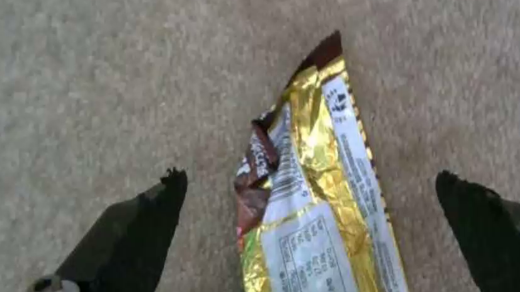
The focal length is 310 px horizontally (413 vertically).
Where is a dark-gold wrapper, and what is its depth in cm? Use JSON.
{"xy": [318, 238], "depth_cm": 13.0}
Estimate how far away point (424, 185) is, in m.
0.15
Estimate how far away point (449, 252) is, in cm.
14.8
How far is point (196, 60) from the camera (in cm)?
15.8
